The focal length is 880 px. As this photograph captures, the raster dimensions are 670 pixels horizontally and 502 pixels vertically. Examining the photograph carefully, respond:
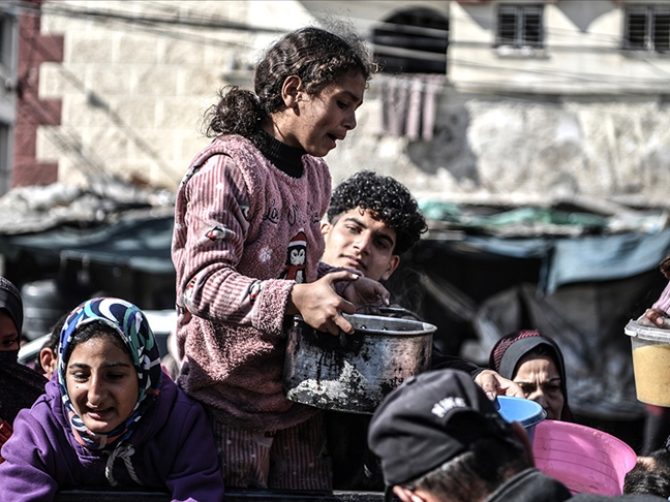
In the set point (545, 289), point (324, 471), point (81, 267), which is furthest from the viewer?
point (81, 267)

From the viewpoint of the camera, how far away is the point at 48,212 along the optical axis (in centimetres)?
1405

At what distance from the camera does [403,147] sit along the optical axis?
1464cm

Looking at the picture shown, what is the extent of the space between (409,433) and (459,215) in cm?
1187

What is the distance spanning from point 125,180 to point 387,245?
12.1 meters

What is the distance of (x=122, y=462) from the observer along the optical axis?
2.49 meters

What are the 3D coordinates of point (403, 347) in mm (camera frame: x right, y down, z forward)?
(181, 254, 2322)

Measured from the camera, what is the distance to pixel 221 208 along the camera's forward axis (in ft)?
7.78

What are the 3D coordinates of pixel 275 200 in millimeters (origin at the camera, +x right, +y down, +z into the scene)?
(-172, -145, 2555)

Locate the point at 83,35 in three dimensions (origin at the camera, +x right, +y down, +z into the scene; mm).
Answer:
(-4255, -3644, 14960)

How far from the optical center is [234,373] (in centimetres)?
254

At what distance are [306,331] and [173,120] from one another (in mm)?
13041

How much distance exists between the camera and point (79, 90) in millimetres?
15180

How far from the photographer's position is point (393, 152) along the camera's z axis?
14684mm

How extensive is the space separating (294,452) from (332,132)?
979 millimetres

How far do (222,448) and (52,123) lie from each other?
1398 centimetres

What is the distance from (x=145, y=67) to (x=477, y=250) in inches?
265

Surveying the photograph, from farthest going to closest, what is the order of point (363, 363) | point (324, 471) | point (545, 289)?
point (545, 289), point (324, 471), point (363, 363)

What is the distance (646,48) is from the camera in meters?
13.9

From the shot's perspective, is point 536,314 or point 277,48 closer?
point 277,48

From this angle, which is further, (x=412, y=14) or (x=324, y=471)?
(x=412, y=14)

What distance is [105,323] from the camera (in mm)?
2502
